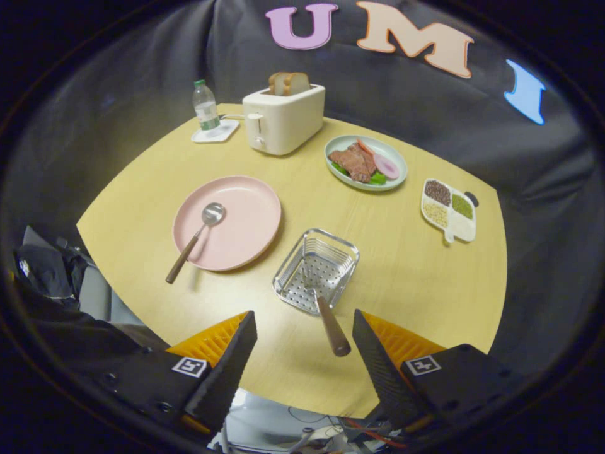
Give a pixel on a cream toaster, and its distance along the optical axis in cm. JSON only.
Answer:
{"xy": [282, 118], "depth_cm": 36.9}

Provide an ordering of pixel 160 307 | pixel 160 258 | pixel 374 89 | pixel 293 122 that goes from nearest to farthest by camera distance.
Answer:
pixel 160 307, pixel 160 258, pixel 293 122, pixel 374 89

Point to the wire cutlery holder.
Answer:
(316, 270)

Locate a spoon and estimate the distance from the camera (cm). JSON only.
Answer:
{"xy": [198, 238], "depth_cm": 35.3}

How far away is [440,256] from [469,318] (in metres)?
0.168

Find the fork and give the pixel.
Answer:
(331, 325)

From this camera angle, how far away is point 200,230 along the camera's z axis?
0.344 m

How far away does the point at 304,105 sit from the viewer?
384mm

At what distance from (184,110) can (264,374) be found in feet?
3.770

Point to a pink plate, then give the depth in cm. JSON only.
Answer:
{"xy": [246, 221], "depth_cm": 37.4}

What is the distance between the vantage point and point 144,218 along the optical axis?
0.377m

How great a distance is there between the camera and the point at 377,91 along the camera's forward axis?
0.502m

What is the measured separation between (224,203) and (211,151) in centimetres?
23.0

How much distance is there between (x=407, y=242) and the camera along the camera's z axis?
1.176 feet

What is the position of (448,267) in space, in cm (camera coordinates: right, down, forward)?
(29.1, 9.0, 33.0)

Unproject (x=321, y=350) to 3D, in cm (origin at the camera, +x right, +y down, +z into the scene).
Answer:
(2.7, 21.4, 25.8)

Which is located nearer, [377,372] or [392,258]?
[377,372]

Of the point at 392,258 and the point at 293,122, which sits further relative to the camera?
the point at 293,122

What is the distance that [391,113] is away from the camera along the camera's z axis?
548mm

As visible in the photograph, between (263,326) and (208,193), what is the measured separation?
1.021 ft

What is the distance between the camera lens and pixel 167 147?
1.715ft

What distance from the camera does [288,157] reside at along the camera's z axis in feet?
1.564

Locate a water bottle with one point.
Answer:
(205, 107)
